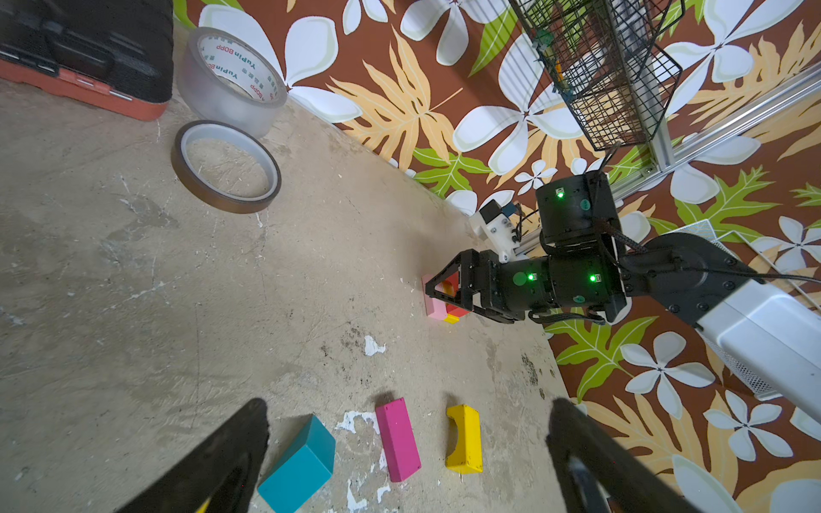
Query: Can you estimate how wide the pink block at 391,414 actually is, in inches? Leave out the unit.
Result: 1.2
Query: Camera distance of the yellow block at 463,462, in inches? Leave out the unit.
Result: 11.9
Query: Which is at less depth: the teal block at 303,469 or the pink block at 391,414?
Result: teal block
